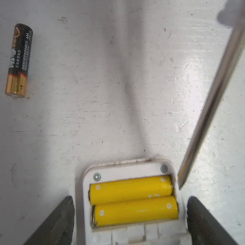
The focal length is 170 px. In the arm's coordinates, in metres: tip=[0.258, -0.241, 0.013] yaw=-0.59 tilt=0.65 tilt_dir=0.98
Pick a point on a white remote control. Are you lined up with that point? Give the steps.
White remote control: pixel (126, 171)
Going straight down, the gripper lands at: (126, 206)
Error right in the picture: about 0.001 m
Error up in the picture: about 0.018 m
Picture right, in the arm's axes = (cos(yaw), sin(yaw)) = (cos(-0.59), sin(-0.59)) = (0.831, -0.556)
Picture up, in the arm's axes = (-sin(yaw), cos(yaw)) = (0.556, 0.831)
Move = error right * picture right + error up * picture up = 0.001 * (0.831, -0.556) + 0.018 * (0.556, 0.831) = (0.011, 0.014) m
New position = tip + move = (0.258, -0.241) + (0.011, 0.014) = (0.269, -0.227) m
Length of the move = sqrt(0.011^2 + 0.014^2) = 0.018 m
Lined up (within 0.02 m)? 0.018 < 0.02, so yes
